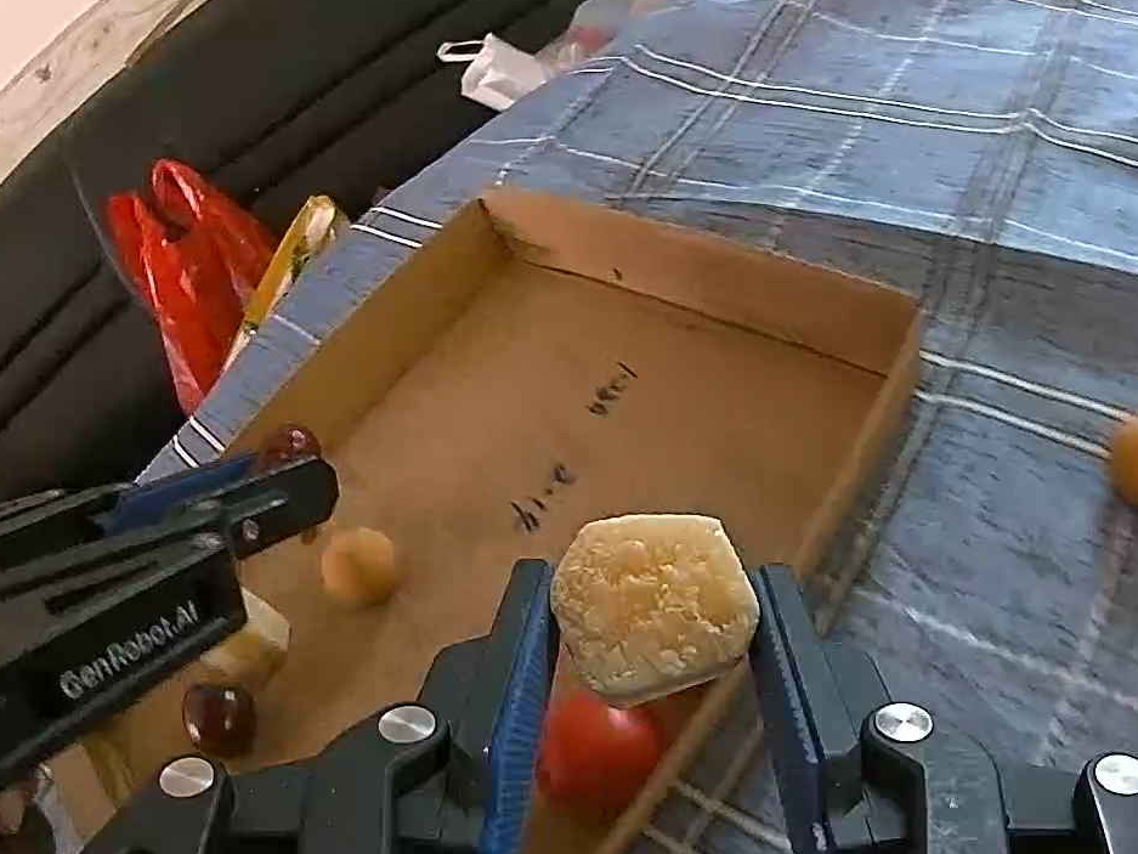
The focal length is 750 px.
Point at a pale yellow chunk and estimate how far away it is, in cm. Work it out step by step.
Location: (651, 593)
Edge pixels: (561, 629), (742, 571)
Size in pixels = √((742 − 561)² + (629 − 571)²) = 190 px
Physical size ≈ 2.7 cm
Distance = focal length × physical size / size in pixels = 750 × 2.7 / 190 = 10.7 cm
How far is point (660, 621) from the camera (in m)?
0.101
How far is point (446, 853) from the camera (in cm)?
6.2
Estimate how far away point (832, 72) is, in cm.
36.7
